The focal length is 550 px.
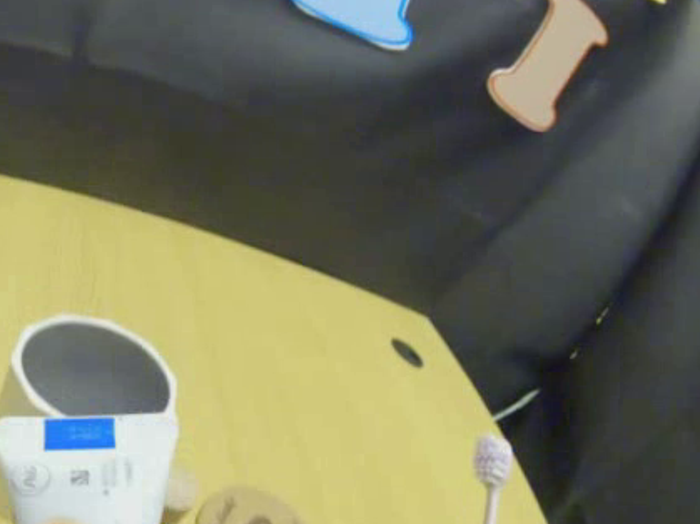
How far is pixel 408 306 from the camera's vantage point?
869 mm

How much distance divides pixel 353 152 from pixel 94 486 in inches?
26.43

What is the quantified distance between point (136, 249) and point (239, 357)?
181 mm

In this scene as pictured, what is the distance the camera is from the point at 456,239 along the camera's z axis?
0.857 meters

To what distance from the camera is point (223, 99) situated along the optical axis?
60.5 cm

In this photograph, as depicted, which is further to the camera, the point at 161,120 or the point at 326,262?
the point at 326,262

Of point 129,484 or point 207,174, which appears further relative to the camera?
point 207,174

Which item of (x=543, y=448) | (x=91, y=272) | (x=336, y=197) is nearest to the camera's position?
(x=91, y=272)

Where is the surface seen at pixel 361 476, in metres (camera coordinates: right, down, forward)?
(0.020, 0.192, 0.412)

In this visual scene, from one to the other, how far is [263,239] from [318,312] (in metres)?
0.142

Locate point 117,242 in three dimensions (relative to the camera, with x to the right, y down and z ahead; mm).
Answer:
(-235, -27, 517)

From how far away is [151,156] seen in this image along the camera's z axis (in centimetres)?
59.3

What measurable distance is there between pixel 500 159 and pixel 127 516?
2.785ft

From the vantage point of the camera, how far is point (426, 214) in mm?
809

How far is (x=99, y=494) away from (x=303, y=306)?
548mm

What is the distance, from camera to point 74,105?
0.523m

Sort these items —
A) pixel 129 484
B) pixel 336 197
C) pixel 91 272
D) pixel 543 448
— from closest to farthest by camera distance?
pixel 129 484 < pixel 91 272 < pixel 336 197 < pixel 543 448

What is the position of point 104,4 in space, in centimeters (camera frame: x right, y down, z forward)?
(-21.5, -34.1, 49.5)

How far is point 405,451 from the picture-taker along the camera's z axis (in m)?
0.491

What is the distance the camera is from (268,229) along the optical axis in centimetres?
70.0

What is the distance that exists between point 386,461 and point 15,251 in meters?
0.396

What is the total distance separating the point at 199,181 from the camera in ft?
2.076
